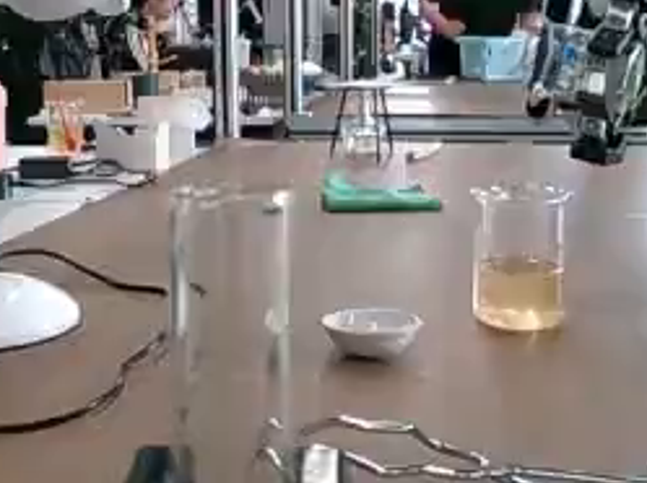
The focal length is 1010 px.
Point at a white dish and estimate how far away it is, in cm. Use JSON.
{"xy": [378, 333], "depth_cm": 66.2}
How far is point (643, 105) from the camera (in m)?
0.867
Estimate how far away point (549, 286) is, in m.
0.745
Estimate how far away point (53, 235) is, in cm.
112.9
